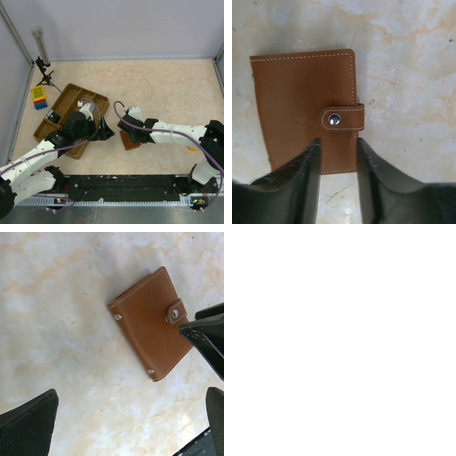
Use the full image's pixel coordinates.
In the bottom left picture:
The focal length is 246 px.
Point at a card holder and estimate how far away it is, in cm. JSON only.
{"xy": [151, 322], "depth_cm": 26.9}
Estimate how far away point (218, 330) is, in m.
0.215
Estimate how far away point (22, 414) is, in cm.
10.1
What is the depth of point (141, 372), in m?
0.286
